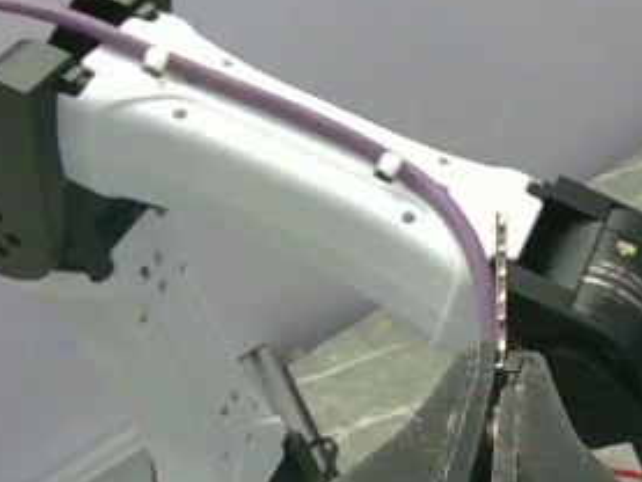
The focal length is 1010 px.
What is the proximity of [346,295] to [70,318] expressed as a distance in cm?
48.0

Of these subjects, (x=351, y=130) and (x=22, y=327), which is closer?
(x=351, y=130)

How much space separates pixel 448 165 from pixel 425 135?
0.52 metres

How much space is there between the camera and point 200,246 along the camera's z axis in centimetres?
90.1

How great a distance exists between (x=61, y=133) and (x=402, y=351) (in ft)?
1.69

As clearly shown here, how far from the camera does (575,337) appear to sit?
35.2 cm

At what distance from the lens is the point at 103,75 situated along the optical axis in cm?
39.6

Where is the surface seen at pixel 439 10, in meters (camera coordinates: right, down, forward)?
(0.103, -0.198, 0.863)

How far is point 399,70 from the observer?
2.876 ft

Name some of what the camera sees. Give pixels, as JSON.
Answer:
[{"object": "key", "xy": [501, 300]}]

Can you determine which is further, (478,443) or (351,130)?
(351,130)

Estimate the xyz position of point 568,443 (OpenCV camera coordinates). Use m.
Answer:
(0.025, 0.021, 0.100)

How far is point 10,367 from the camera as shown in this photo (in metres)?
0.89

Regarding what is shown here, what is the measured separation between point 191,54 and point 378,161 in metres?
0.09

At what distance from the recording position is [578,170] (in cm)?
96.9

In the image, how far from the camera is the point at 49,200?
422 mm

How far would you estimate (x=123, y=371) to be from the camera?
52.8cm
